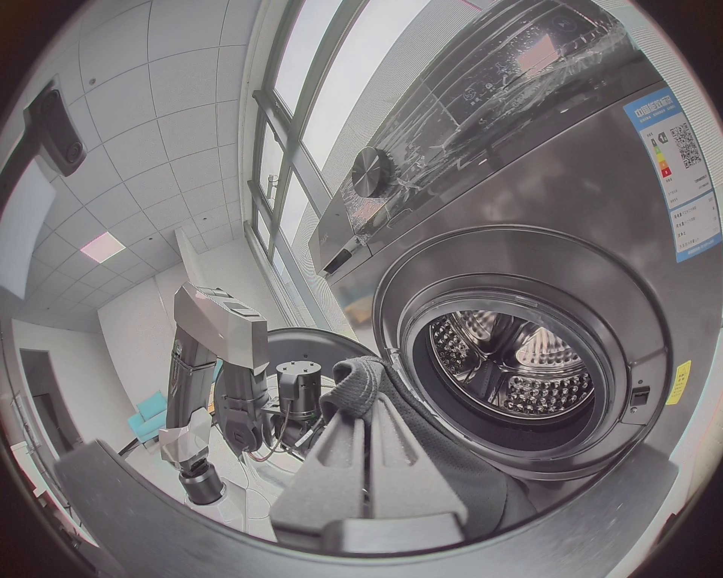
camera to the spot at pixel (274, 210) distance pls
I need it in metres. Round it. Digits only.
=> 2.47
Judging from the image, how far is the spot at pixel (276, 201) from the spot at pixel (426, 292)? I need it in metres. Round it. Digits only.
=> 2.62
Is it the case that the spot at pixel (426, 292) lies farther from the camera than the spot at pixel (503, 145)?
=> yes
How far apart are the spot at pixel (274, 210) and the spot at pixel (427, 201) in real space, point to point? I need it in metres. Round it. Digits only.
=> 2.80
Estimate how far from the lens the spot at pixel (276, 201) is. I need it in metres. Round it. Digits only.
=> 2.30
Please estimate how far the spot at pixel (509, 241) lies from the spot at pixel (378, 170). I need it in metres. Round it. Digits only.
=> 0.15
